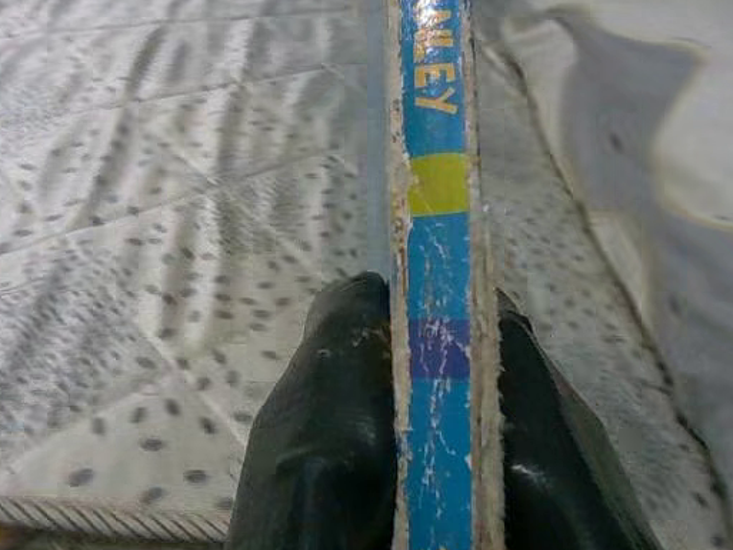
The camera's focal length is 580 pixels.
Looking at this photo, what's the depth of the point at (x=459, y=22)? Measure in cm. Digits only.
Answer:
7.4
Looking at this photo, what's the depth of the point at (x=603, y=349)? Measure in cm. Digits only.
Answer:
37.2
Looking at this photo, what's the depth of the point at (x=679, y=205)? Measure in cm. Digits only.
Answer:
36.2
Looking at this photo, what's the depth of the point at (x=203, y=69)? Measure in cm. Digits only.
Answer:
45.4
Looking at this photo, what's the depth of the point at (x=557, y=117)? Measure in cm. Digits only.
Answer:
52.4
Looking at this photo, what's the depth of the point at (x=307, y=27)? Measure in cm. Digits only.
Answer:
56.6
